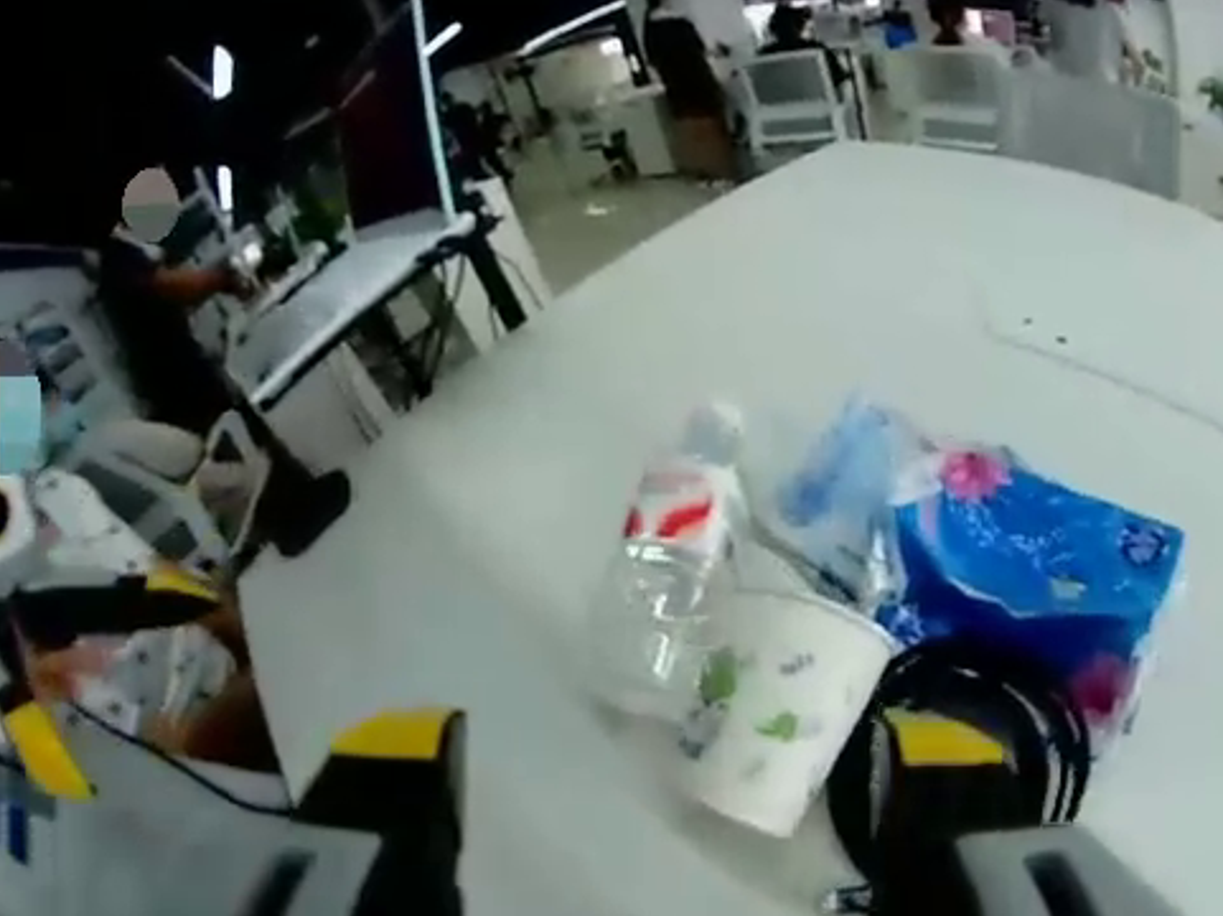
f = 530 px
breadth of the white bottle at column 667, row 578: 5 cm.
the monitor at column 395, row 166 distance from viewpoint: 43 cm.
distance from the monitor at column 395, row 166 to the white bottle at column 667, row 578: 51 cm.
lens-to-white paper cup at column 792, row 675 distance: 17 cm.
